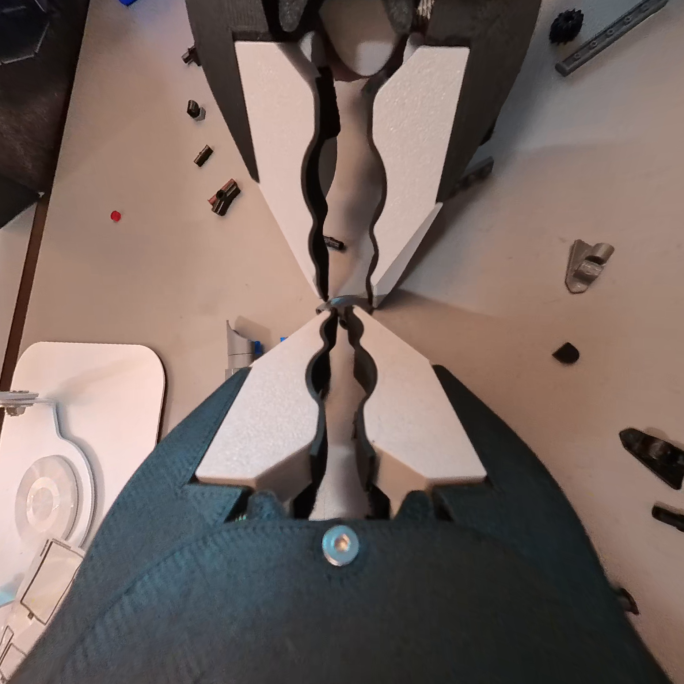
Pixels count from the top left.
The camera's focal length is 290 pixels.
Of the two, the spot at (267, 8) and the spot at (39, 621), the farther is the spot at (39, 621).
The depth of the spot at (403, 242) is 12 centimeters.
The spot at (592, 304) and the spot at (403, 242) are 9 centimeters apart.
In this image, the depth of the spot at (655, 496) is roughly 12 centimeters.
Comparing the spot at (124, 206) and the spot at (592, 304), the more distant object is the spot at (124, 206).
